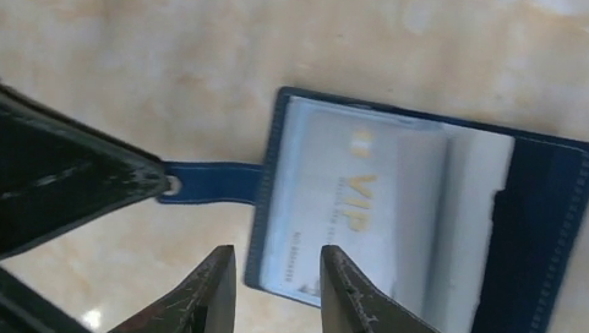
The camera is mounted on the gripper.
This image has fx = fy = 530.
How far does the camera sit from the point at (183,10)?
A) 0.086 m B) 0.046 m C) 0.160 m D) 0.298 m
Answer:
D
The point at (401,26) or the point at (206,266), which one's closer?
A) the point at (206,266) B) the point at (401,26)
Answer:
A
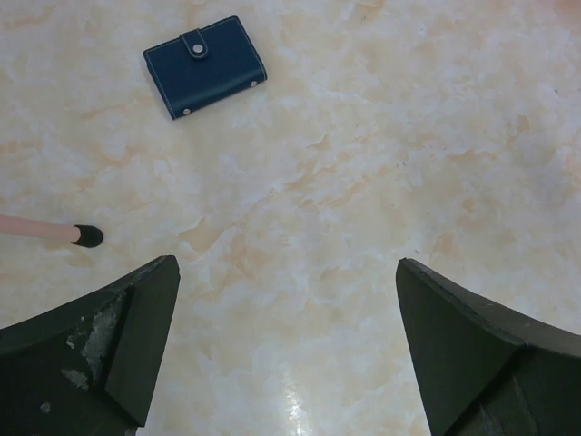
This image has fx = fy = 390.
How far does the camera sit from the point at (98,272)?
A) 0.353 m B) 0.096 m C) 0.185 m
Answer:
A
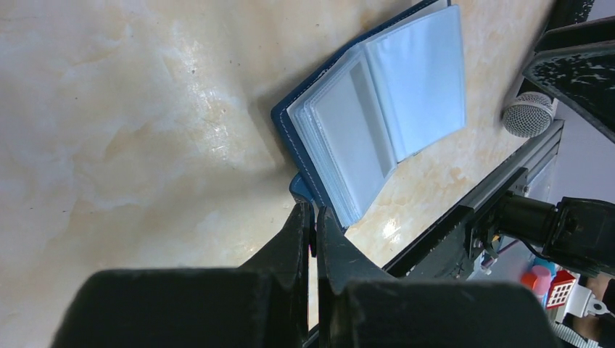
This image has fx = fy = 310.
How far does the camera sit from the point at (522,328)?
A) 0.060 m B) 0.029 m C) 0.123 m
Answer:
B
